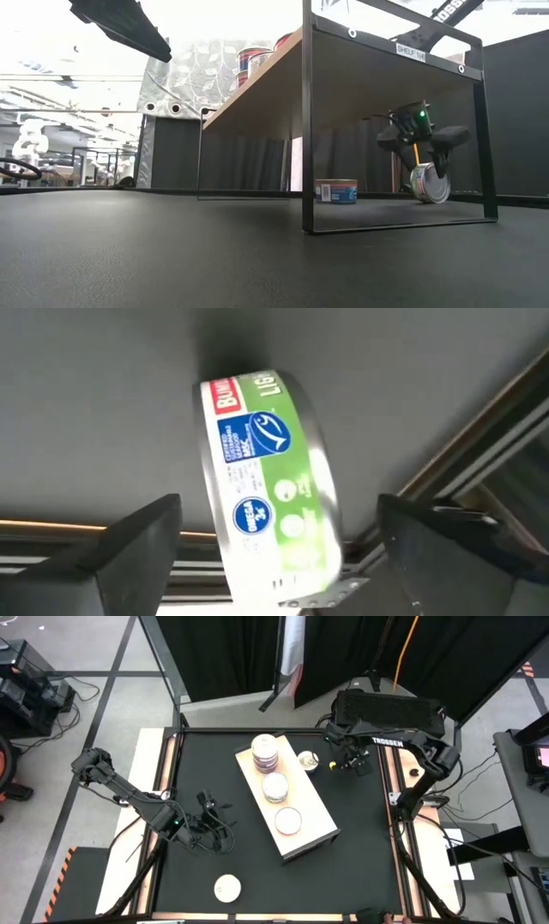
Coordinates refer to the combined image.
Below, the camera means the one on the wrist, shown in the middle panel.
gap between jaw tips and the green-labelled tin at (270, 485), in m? Roughly 0.012 metres.
